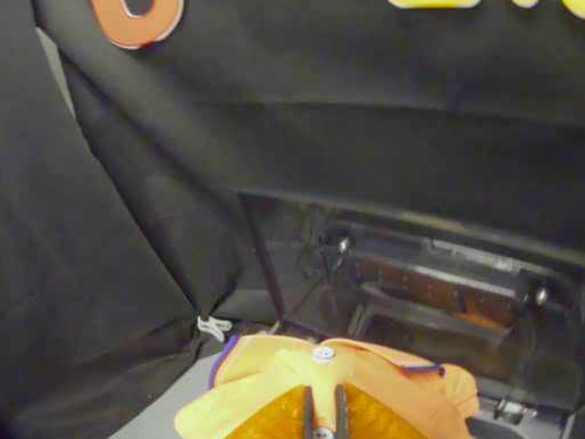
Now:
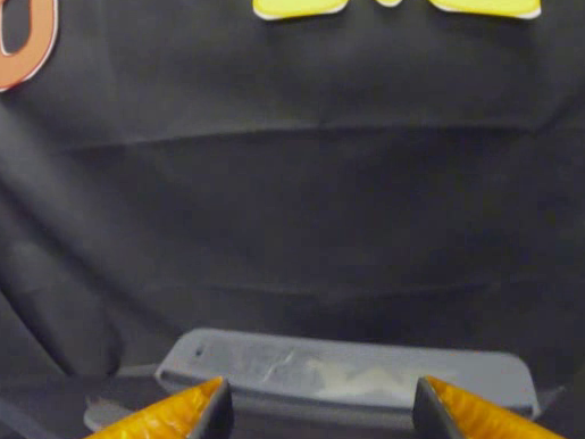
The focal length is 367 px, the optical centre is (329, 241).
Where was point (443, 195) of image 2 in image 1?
[561, 188]
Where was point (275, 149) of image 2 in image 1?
[410, 125]
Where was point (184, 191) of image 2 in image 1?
[321, 151]
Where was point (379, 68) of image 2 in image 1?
[515, 62]
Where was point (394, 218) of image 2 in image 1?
[513, 202]
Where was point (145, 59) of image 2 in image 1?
[281, 28]
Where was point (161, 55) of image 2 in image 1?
[297, 26]
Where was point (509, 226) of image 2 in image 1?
out of view
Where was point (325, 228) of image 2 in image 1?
[449, 200]
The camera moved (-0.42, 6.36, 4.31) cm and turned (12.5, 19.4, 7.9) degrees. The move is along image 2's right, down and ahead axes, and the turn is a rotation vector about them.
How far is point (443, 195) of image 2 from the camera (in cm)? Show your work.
Match in image 1: (561, 188)
Lens distortion: too large to triangulate
Depth ~ 49.8 cm
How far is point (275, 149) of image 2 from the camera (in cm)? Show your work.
Match in image 1: (410, 125)
Lens distortion: too large to triangulate
Depth ~ 48.1 cm
